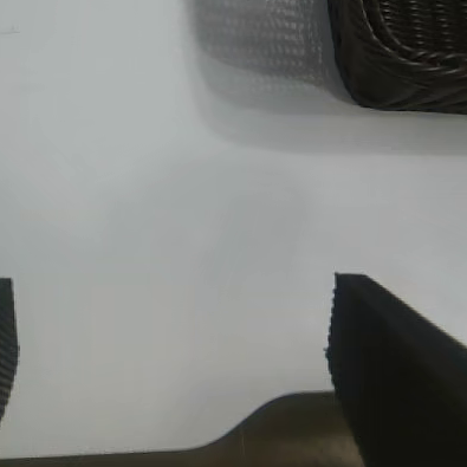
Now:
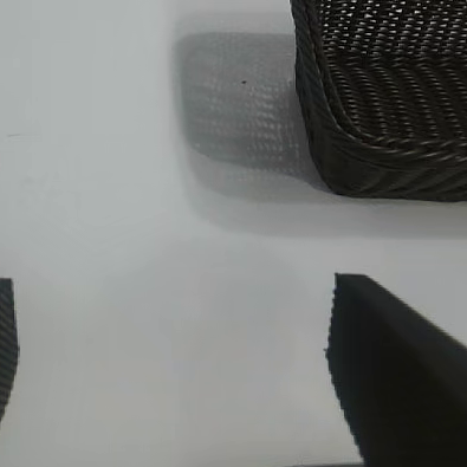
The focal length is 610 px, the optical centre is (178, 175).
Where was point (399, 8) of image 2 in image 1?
out of view
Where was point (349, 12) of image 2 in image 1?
out of view
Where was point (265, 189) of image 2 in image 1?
[283, 99]
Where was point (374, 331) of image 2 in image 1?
on the gripper
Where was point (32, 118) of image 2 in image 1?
[25, 12]
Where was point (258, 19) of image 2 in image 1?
out of view
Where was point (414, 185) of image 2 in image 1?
[449, 100]
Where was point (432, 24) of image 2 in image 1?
out of view
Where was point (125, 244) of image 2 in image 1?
[130, 159]
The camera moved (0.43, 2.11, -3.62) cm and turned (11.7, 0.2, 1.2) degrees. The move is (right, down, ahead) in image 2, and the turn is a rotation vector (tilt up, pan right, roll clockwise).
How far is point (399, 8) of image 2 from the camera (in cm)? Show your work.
In image 1: out of view, so can't triangulate
Estimated depth ~ 48.2 cm
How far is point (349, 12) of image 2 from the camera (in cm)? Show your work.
In image 1: out of view, so can't triangulate
Estimated depth ~ 48.1 cm
